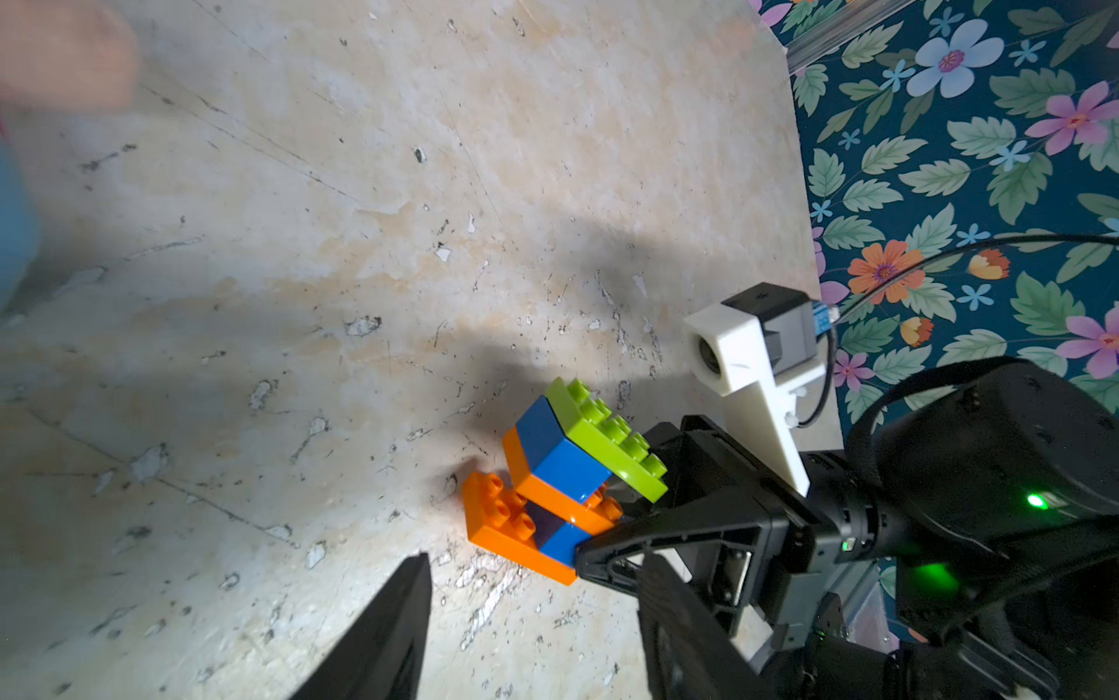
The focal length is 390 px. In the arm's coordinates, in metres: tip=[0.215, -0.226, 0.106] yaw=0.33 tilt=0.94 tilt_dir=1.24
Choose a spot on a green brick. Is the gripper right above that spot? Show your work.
Green brick: at (600, 431)
Where the gripper would land: (397, 520)
Offset right in the picture ≈ 0.047 m
Offset up in the picture ≈ 0.033 m
Picture right, in the arm's axes = (cos(yaw), sin(yaw)) = (cos(0.33), sin(0.33)) = (0.946, 0.324)
Picture up, in the arm's axes = (-sin(yaw), cos(yaw)) = (-0.324, 0.946)
Move = offset right × picture right + offset up × picture up = 0.047 × (0.946, 0.324) + 0.033 × (-0.324, 0.946) = (0.034, 0.046) m
Target = tip + move = (0.215, -0.226) + (0.034, 0.046) = (0.249, -0.180) m
Length of the move = √(0.034² + 0.046²) = 0.057 m
Lined up (within 0.02 m)? 0.057 ≥ 0.02, so no
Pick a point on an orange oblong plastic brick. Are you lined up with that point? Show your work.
Orange oblong plastic brick: at (499, 523)
Where the gripper would land: (397, 520)
Offset right in the picture ≈ 0.029 m
Offset up in the picture ≈ -0.001 m
Picture right, in the arm's axes = (cos(yaw), sin(yaw)) = (cos(0.33), sin(0.33)) = (0.946, 0.324)
Picture up, in the arm's axes = (-sin(yaw), cos(yaw)) = (-0.324, 0.946)
Move = offset right × picture right + offset up × picture up = 0.029 × (0.946, 0.324) + (-0.001) × (-0.324, 0.946) = (0.028, 0.008) m
Target = tip + move = (0.215, -0.226) + (0.028, 0.008) = (0.243, -0.218) m
Length of the move = √(0.028² + 0.008²) = 0.029 m
Lined up (within 0.02 m)? 0.029 ≥ 0.02, so no
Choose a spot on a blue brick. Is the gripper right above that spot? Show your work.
Blue brick: at (561, 465)
Where the gripper would land: (397, 520)
Offset right in the picture ≈ 0.040 m
Offset up in the picture ≈ 0.022 m
Picture right, in the arm's axes = (cos(yaw), sin(yaw)) = (cos(0.33), sin(0.33)) = (0.946, 0.324)
Picture up, in the arm's axes = (-sin(yaw), cos(yaw)) = (-0.324, 0.946)
Move = offset right × picture right + offset up × picture up = 0.040 × (0.946, 0.324) + 0.022 × (-0.324, 0.946) = (0.031, 0.034) m
Target = tip + move = (0.215, -0.226) + (0.031, 0.034) = (0.246, -0.192) m
Length of the move = √(0.031² + 0.034²) = 0.046 m
Lined up (within 0.02 m)? 0.046 ≥ 0.02, so no
